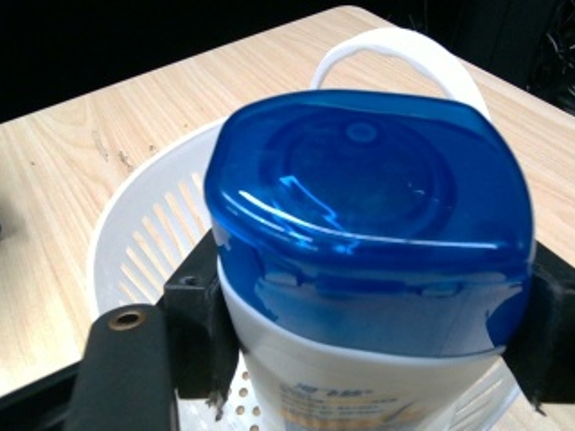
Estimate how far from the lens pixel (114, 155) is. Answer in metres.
~0.336 m.
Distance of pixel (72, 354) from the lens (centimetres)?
~23.0 cm.
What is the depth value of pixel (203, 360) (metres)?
~0.074 m.
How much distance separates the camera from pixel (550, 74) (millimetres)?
~1248 mm.
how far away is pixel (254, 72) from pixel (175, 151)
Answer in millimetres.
~250 mm.
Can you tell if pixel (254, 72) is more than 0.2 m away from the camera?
Yes.
